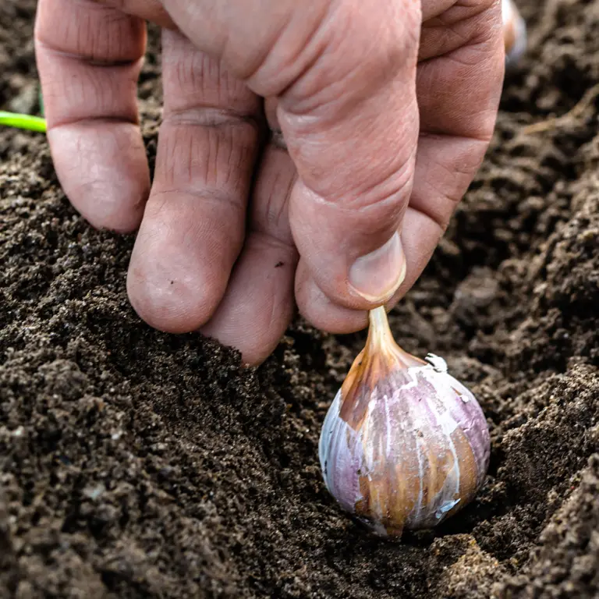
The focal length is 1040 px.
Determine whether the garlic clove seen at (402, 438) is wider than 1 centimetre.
yes
